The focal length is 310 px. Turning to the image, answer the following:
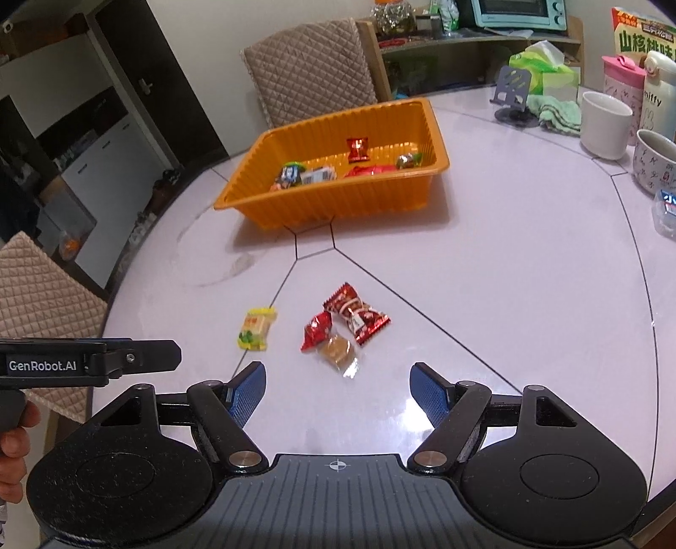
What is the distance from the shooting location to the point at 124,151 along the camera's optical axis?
209.4 centimetres

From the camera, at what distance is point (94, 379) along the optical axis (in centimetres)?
11.5

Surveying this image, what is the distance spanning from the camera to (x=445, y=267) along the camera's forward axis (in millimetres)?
290

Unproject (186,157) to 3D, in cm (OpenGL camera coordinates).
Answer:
(-159.0, 140.9, -281.2)

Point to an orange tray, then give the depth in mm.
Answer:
(338, 207), 357 mm

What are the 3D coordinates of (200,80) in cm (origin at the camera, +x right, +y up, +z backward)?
(-62.2, 94.6, -107.9)

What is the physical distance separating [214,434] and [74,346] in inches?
4.13

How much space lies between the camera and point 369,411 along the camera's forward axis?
0.230 metres

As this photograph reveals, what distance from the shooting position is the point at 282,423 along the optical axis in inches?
9.55

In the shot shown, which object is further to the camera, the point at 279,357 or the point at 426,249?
the point at 426,249

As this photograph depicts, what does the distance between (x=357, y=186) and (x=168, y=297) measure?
0.290 metres

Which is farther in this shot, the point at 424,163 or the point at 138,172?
the point at 138,172

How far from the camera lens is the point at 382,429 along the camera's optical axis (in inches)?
8.59

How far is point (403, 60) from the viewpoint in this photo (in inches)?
43.18

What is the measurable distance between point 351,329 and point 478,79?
1464 mm

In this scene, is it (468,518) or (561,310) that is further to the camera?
(561,310)

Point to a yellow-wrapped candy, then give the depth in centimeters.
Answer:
(257, 328), 29.5 centimeters

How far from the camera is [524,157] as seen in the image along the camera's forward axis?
1.170 ft

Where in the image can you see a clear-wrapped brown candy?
[338,351]

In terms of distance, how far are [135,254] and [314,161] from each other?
1.224ft
